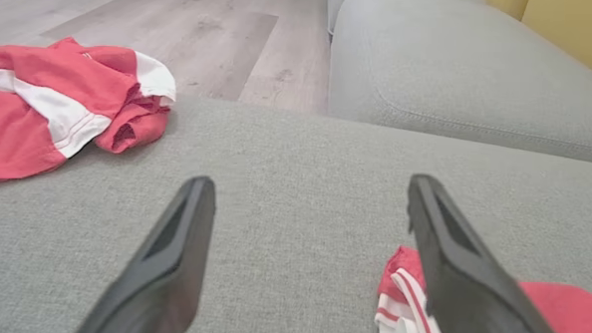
Depth of point (30, 78) from the viewer (centimeters)? Answer in JSON. -> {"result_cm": 38.3}
camera to point (289, 34) distance pls
I need it in centimeters. Answer in JSON. -> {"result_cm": 217.7}
Estimate depth: point (273, 17). I need it in centimeters. Answer in JSON. -> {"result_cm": 238.2}
Estimate the camera's range to point (318, 256). I need it in centimeters. Answer in JSON. -> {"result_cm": 30.6}
What is the distance between the camera and point (305, 137) (centimeters)? Answer in JSON. -> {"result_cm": 45.5}
checking depth order, point (322, 40) or point (49, 80) nearer the camera? Answer in JSON. -> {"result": "point (49, 80)"}
